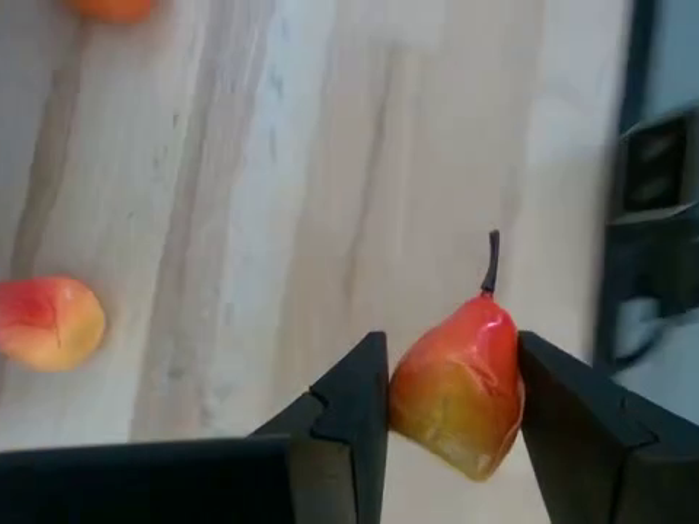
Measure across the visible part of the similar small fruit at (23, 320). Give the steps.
Actual size ≈ 2.7 cm
Edges: (22, 279), (25, 365)
Size in the image = √((25 - 22)² + (365 - 279)²) = 86 px
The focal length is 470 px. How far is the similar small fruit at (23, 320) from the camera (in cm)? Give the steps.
Depth = focal length · actual size / size in the image = 470 · 2.7 / 86 = 14.8 cm
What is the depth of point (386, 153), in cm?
19.2
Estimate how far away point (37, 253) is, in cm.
16.1
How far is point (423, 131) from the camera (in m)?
0.196
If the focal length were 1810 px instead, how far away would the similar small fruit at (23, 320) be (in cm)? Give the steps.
Depth = focal length · actual size / size in the image = 1810 · 2.7 / 86 = 56.8 cm
